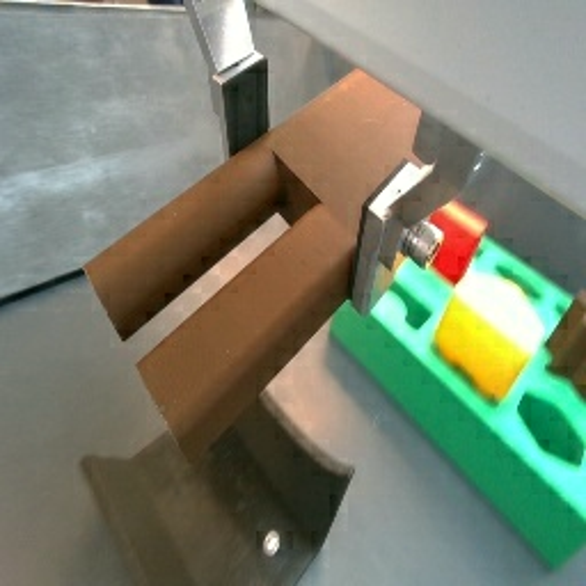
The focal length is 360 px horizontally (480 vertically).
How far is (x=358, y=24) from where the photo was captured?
7.6 cm

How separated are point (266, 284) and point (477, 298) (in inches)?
8.59

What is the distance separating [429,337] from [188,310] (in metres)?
0.23

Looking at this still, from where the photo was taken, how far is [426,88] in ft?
0.23

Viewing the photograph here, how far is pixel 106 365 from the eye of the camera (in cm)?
29.9

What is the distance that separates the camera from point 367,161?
146mm

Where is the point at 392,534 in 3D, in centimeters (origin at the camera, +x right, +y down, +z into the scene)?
(7.8, 13.3, 25.9)

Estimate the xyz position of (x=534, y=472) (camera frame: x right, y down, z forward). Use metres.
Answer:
(0.179, 0.097, 0.255)

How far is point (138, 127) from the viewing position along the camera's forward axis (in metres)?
0.40

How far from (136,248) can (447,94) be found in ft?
0.34

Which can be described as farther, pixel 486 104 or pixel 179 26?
pixel 179 26

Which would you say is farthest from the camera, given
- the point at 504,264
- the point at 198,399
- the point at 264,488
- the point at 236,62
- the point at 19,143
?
the point at 504,264

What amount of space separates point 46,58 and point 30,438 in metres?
0.28

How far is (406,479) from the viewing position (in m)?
0.29

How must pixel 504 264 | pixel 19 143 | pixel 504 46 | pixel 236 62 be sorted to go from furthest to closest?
1. pixel 504 264
2. pixel 19 143
3. pixel 236 62
4. pixel 504 46

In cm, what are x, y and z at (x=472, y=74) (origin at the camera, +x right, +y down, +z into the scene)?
(3.3, -2.9, 6.3)

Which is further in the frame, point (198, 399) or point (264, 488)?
point (264, 488)

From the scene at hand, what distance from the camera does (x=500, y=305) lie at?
0.905 ft

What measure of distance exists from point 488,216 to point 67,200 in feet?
1.73

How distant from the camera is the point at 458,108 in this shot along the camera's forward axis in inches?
2.65

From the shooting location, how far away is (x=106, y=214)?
36.8 cm

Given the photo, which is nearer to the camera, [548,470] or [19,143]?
[548,470]

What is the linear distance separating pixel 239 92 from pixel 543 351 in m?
0.34
